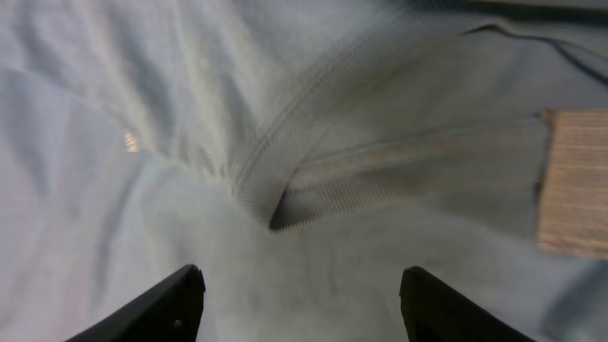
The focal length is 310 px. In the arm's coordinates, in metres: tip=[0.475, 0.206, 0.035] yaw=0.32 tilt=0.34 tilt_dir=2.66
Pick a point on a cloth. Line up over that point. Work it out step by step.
Cloth: at (332, 117)
Where the gripper would land: (324, 232)
Error right in the image ≈ 0.002 m
Error up in the image ≈ 0.050 m
Image right, in the arm's axes = (cos(yaw), sin(yaw)) = (cos(0.32), sin(0.32)) = (0.949, 0.315)
Image up, in the arm's axes = (-sin(yaw), cos(yaw)) = (-0.315, 0.949)
Move = error right · image right + error up · image up = 0.002 · (0.949, 0.315) + 0.050 · (-0.315, 0.949) = (-0.014, 0.048) m
Target = tip + move = (0.475, 0.206) + (-0.014, 0.048) = (0.461, 0.254) m
Length of the move = √((-0.014)² + 0.048²) = 0.050 m
Lined up before moving (within 0.02 m)? 0.050 ≥ 0.02, so no
